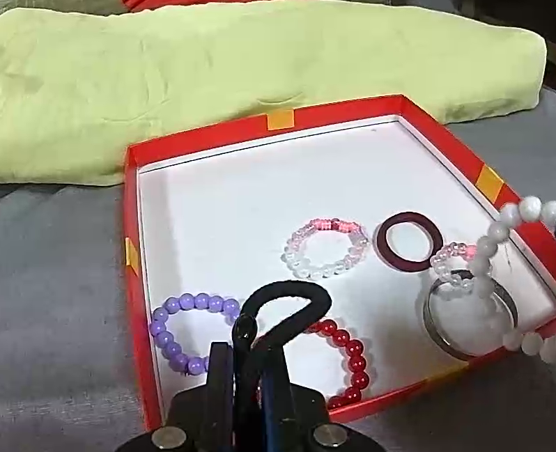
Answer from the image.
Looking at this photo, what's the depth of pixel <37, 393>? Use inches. 8.0
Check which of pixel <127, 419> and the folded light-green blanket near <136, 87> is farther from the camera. folded light-green blanket near <136, 87>
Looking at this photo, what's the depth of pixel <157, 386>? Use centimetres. 20.3
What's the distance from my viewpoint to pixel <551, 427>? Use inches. 6.9
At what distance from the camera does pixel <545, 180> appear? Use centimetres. 36.0
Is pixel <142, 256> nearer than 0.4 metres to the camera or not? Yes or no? Yes.
